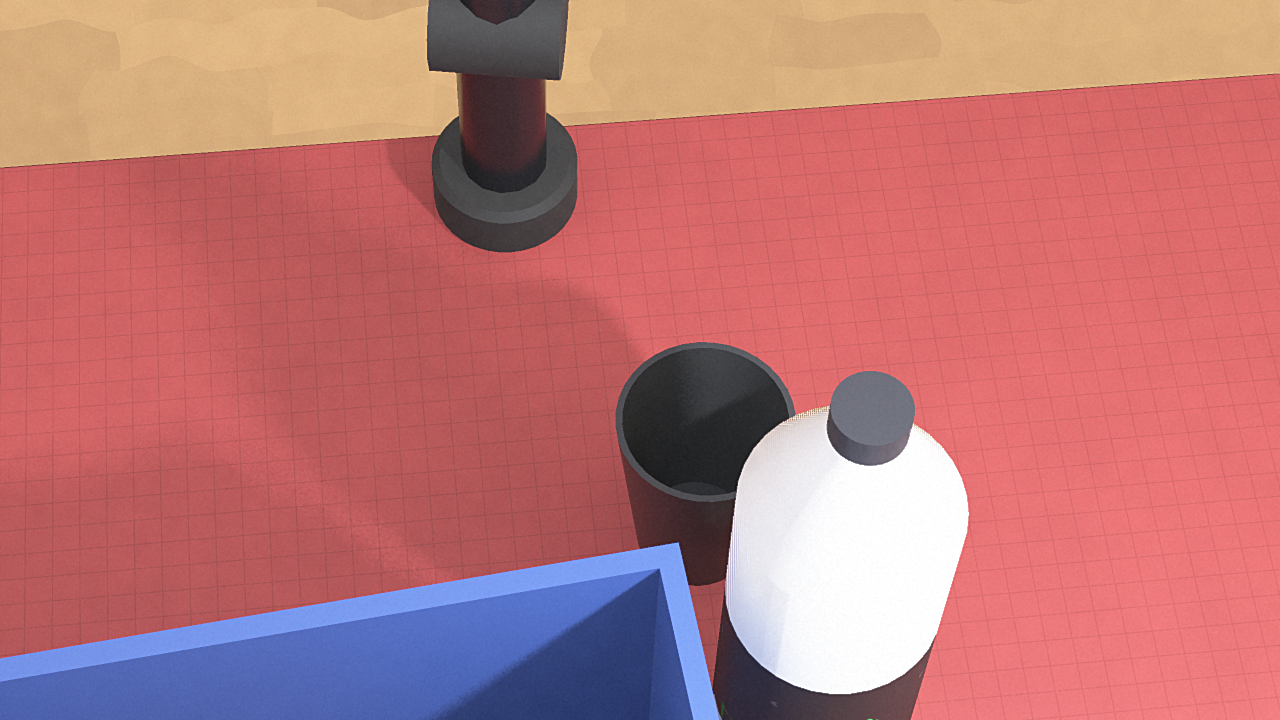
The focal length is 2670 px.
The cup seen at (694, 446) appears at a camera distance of 124.2 centimetres.
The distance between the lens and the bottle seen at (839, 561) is 97.4 centimetres.
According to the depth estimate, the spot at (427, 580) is 124.3 centimetres from the camera.
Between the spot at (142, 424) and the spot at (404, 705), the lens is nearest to the spot at (404, 705).
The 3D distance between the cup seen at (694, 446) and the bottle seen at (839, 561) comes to 27.5 centimetres.
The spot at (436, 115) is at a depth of 231.9 centimetres.
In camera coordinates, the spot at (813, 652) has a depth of 102.2 centimetres.
